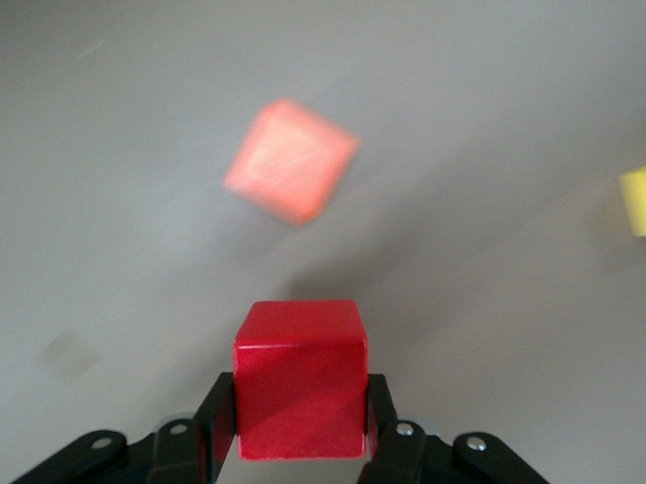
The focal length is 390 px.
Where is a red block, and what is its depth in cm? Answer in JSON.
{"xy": [299, 350], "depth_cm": 13.7}
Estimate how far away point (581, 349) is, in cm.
29.7
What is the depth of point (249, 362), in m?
0.137
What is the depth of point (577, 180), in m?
0.283
